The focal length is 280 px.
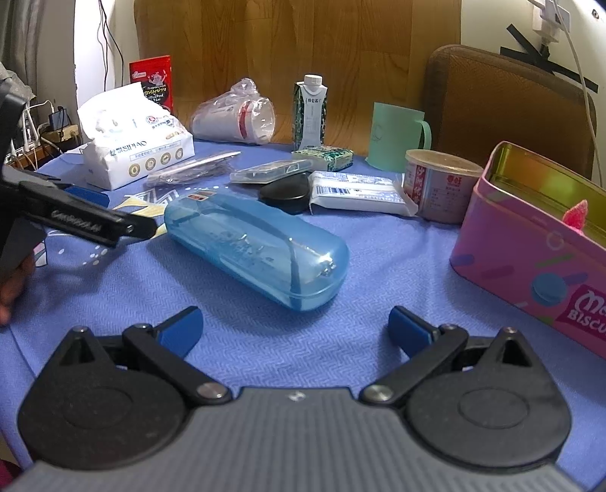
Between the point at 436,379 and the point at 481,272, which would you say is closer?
the point at 436,379

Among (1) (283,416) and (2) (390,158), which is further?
(2) (390,158)

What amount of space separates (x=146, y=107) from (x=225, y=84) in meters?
0.250

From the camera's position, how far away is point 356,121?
46.7 cm

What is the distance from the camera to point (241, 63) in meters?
0.491

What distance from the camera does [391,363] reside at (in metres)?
0.119

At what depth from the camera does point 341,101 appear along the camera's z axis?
46.1 centimetres

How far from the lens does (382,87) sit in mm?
418

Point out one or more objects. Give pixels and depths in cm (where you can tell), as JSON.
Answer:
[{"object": "round tub", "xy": [439, 182], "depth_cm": 21.8}, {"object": "small wrapped tissue packet", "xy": [356, 191], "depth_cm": 24.8}, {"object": "pink biscuit tin", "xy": [538, 242]}, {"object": "blue translucent case", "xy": [258, 242], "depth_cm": 14.7}, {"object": "black lid", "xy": [284, 191], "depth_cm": 24.9}]

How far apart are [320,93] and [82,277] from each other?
1.281ft

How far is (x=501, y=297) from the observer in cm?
14.9

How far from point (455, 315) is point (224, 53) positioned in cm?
61.7

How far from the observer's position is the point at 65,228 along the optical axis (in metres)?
0.129

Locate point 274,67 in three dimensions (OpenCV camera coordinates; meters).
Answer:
(-0.032, -0.341, 0.473)

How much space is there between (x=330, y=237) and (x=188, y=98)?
612 millimetres

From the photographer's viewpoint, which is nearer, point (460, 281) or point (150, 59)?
point (460, 281)

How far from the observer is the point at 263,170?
0.290m

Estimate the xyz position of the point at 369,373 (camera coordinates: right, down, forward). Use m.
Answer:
(0.037, 0.061, 0.116)
